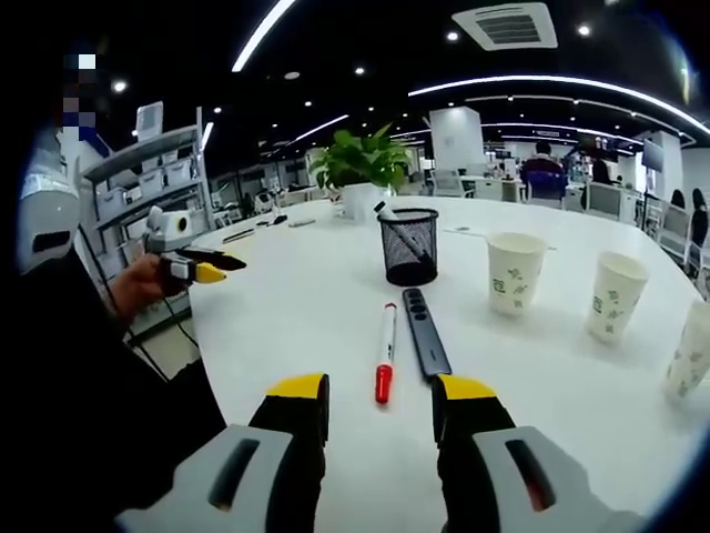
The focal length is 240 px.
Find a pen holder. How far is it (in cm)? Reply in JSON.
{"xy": [407, 235], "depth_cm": 30.6}
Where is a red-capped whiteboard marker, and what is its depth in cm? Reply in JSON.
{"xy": [385, 369], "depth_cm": 18.1}
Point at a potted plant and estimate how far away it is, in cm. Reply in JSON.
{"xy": [361, 167], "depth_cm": 71.2}
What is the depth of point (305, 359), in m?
0.220
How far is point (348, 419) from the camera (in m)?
0.154
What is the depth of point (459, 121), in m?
4.267
